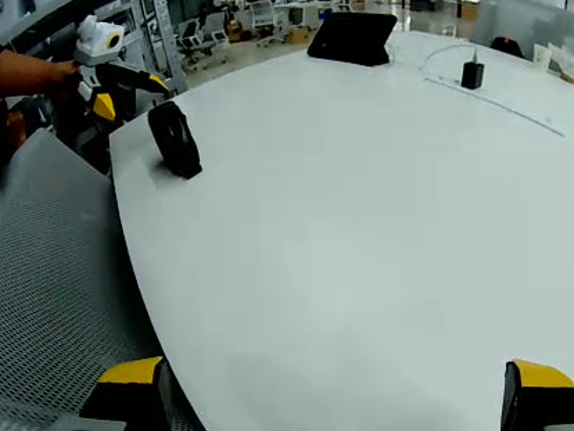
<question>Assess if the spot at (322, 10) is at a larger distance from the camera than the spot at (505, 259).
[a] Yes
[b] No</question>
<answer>[a]</answer>
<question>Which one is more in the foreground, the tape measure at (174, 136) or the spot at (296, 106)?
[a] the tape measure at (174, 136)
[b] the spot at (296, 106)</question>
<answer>[a]</answer>
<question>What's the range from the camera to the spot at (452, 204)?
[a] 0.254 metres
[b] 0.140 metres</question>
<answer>[a]</answer>
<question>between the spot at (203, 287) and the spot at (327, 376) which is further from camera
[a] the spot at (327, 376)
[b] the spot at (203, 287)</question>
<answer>[b]</answer>
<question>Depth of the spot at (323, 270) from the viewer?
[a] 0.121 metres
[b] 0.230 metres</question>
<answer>[b]</answer>
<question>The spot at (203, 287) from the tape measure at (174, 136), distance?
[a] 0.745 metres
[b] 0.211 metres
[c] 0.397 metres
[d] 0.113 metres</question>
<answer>[b]</answer>
